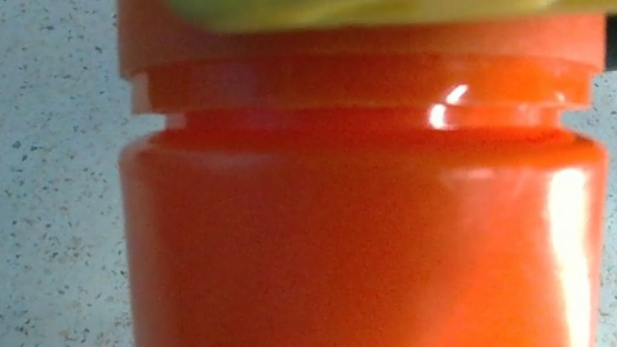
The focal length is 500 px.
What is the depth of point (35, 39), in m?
0.289
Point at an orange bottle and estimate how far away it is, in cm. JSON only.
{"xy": [364, 205], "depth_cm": 4.5}
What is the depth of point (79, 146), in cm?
26.9
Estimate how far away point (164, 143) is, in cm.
5.1
